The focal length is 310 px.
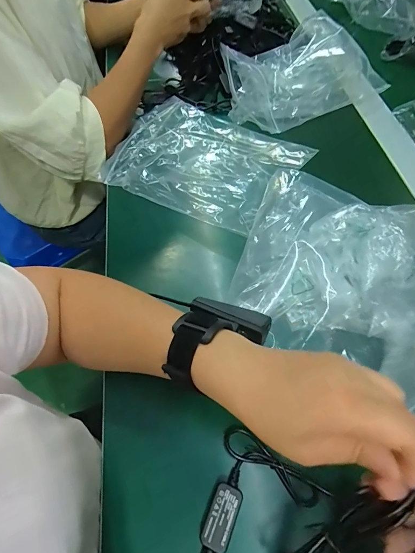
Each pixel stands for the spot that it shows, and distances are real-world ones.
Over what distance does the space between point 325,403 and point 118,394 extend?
21.1 cm

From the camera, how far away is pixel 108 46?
646 millimetres

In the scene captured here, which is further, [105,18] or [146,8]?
[105,18]

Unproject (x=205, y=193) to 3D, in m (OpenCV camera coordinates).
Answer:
(-0.003, -0.111, 0.420)

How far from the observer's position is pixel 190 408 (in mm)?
314

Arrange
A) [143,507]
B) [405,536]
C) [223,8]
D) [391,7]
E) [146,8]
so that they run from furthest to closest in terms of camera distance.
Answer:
[391,7] > [223,8] > [146,8] > [143,507] > [405,536]

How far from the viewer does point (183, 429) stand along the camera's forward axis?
12.13 inches

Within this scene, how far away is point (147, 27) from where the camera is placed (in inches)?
17.59

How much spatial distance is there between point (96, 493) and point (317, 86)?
59.5 cm

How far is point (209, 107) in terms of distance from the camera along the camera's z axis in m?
0.502

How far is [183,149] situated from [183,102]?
0.097 meters

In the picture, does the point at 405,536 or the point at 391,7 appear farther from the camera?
the point at 391,7

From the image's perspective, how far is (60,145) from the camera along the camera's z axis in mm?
391

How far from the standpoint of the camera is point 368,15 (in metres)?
0.662

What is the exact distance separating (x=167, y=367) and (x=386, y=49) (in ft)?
2.399

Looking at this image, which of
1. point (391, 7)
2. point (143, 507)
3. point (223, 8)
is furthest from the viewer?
point (391, 7)

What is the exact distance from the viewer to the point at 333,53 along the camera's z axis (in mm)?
472

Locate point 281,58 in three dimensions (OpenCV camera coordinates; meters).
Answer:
(0.121, -0.358, 0.516)

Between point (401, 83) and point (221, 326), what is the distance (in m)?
0.710

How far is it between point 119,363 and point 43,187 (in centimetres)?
41.3

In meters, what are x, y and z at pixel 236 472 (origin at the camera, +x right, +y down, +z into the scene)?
(0.023, 0.162, 0.259)

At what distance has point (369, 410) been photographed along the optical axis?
0.517ft

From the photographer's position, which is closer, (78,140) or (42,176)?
(78,140)
